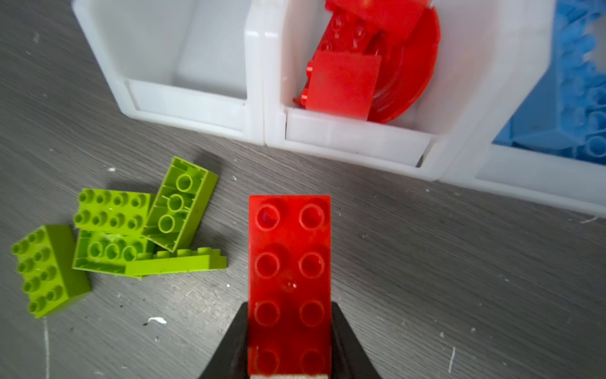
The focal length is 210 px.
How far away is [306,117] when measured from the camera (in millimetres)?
136

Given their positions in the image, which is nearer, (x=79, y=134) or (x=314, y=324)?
(x=314, y=324)

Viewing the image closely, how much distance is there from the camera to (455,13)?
13.8 cm

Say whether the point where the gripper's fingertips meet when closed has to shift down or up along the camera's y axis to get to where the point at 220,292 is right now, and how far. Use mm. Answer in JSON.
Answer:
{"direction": "down", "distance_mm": 27}

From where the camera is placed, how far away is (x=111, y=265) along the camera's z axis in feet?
0.590

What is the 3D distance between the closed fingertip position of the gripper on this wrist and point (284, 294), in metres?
0.022

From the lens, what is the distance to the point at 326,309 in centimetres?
7.8

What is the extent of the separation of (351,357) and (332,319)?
1.6 cm

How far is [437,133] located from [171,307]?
0.760ft

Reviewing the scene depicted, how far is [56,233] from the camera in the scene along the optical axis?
0.608 ft

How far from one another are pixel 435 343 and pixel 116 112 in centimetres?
33.1

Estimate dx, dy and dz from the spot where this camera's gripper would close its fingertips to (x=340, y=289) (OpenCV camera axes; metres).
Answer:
(0.039, 0.021, 0.070)

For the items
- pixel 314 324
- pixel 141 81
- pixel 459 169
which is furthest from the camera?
pixel 141 81

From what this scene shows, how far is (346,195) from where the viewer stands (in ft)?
0.568

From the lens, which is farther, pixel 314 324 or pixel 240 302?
pixel 240 302

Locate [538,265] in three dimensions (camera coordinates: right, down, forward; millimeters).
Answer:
(179, 50, 152)

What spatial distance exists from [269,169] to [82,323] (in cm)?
20.7

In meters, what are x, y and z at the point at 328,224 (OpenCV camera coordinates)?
(0.014, 0.012, 0.080)

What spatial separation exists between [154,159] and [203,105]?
0.275 ft

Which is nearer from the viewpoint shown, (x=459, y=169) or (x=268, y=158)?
(x=459, y=169)

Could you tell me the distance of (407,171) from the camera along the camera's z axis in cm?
14.0

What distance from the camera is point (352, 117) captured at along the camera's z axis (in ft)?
0.425

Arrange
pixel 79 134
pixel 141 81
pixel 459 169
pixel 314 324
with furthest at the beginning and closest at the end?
pixel 79 134, pixel 141 81, pixel 459 169, pixel 314 324

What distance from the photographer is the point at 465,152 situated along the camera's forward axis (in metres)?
0.123

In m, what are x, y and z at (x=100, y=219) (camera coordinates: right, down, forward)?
(-0.152, 0.021, 0.170)

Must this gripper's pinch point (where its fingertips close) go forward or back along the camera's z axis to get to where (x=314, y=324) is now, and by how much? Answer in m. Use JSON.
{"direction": "back", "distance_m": 0.018}

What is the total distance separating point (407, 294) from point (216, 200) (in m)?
0.168
